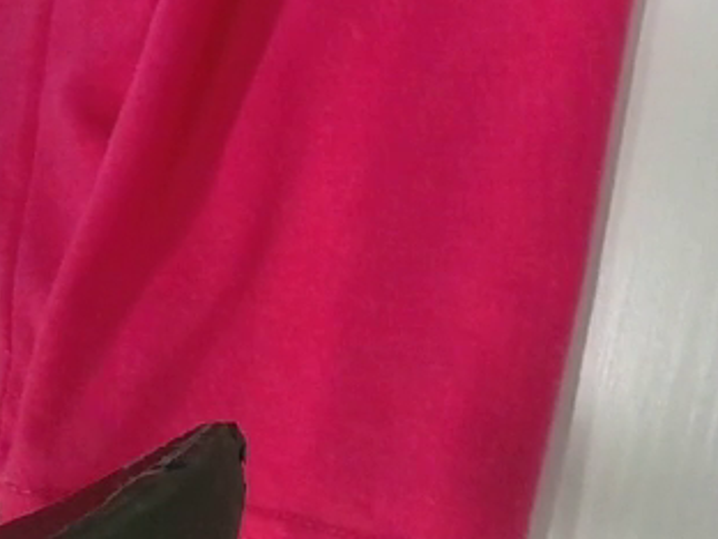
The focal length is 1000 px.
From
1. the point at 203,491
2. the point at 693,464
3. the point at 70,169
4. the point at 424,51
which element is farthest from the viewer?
the point at 70,169

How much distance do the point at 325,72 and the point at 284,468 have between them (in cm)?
8.4

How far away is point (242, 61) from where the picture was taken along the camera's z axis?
22.3 centimetres

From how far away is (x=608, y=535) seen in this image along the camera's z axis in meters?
0.19

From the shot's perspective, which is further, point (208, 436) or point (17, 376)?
point (17, 376)

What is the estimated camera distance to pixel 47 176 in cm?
24.5

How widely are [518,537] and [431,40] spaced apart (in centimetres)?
10.3

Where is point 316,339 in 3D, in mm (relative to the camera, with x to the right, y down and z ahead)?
(-8, 15, 215)

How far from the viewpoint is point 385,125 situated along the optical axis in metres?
0.21

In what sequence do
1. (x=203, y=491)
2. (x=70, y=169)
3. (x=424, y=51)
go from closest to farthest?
(x=203, y=491) < (x=424, y=51) < (x=70, y=169)

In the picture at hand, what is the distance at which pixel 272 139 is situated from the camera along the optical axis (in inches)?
8.68

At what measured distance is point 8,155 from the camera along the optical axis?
253 mm

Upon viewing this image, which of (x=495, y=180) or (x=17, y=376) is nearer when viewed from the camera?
(x=495, y=180)

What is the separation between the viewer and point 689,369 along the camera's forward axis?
183mm

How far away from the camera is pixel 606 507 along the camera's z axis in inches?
7.41

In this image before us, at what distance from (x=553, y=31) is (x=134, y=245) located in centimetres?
9.9

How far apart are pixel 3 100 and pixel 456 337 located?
12.7 centimetres

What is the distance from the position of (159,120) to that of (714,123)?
0.11m

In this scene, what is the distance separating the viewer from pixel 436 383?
20.2cm

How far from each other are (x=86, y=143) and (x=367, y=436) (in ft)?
0.30

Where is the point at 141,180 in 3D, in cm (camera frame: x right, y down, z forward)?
(-4.4, -1.8, 22.2)

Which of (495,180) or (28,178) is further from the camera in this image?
(28,178)

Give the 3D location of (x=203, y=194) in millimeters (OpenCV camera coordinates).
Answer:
(-32, -16, 224)
